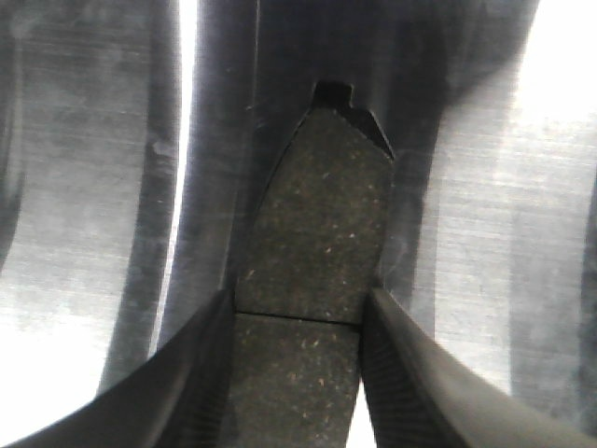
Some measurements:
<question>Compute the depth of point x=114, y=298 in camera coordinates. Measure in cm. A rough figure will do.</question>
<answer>Point x=114, y=298 sits about 14cm away.</answer>
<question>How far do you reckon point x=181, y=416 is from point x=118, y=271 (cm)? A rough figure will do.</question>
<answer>That's roughly 8cm.</answer>
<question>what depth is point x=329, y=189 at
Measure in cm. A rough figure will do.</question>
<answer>Roughly 11cm from the viewpoint.</answer>
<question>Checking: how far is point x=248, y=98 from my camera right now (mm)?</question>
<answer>It's about 128mm away.</answer>
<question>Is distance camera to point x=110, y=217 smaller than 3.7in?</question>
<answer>no</answer>
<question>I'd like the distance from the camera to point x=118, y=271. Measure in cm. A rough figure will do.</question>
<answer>Around 14cm.</answer>
